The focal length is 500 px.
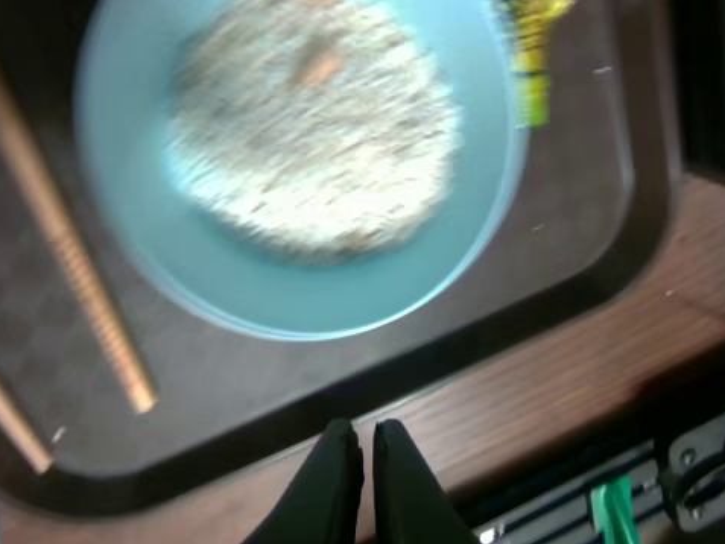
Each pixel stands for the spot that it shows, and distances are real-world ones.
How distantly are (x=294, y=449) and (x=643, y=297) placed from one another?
17.9cm

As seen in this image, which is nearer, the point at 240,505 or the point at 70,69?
the point at 70,69

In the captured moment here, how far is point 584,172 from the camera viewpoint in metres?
0.208

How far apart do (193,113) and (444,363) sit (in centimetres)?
14.2

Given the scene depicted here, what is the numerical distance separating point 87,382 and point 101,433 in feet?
0.077

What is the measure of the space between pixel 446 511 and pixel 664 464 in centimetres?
25.0

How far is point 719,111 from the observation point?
179 mm

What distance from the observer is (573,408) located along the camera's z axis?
250mm

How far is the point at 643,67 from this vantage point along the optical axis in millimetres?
192

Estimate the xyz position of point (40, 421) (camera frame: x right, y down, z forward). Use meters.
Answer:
(-0.123, 0.057, 0.186)

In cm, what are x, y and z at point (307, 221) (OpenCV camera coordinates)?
(-1.9, -1.8, 17.4)

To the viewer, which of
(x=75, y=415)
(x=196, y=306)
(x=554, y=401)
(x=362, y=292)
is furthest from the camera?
(x=554, y=401)

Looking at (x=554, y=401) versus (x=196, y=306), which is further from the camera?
(x=554, y=401)

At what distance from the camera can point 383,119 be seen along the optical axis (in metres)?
0.167

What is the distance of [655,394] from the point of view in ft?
0.857

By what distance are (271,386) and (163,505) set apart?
0.067 m

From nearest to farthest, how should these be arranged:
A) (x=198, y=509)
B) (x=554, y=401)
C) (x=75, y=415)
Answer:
1. (x=75, y=415)
2. (x=198, y=509)
3. (x=554, y=401)

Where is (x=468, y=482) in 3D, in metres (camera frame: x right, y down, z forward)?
(0.054, 0.106, 0.248)

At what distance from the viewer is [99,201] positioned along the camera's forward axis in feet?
0.552

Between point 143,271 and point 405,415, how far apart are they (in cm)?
12.9

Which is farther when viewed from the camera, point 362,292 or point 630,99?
point 630,99

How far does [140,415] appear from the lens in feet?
0.641

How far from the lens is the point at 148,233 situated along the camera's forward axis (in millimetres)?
140
